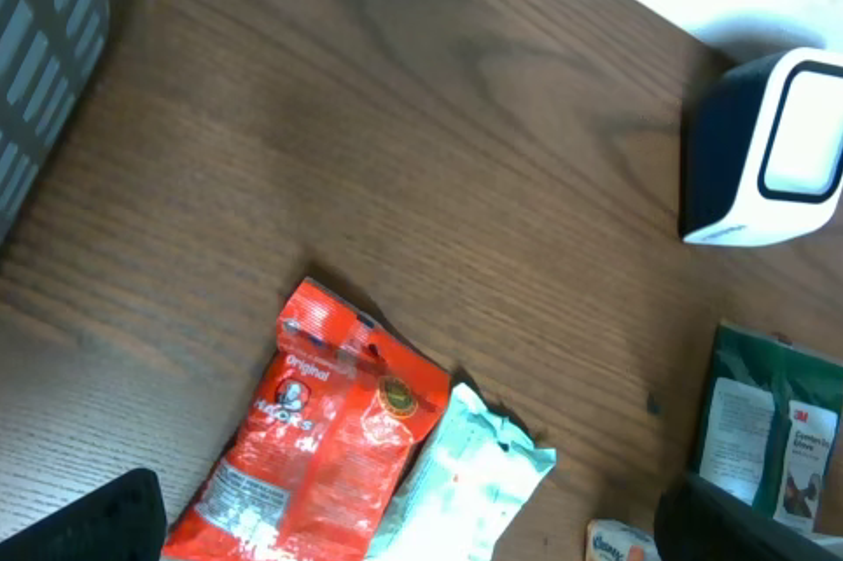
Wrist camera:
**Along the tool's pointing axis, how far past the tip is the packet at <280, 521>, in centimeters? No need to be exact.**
15 cm

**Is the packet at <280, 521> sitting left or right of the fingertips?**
left

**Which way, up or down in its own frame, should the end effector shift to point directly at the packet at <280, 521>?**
down

